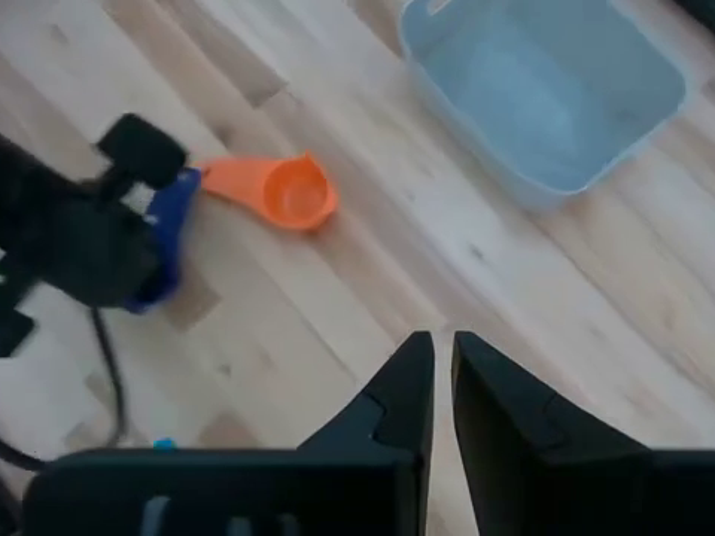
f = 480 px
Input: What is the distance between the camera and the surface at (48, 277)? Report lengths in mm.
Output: 302 mm.
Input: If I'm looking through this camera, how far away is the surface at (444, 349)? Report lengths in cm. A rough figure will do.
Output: 40 cm.
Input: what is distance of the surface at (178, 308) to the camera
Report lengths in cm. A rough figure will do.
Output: 43 cm.
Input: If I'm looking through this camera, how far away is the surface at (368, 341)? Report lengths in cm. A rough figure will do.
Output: 41 cm.
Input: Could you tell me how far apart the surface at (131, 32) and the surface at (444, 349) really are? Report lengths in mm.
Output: 420 mm.
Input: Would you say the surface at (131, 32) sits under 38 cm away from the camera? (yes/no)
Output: No.
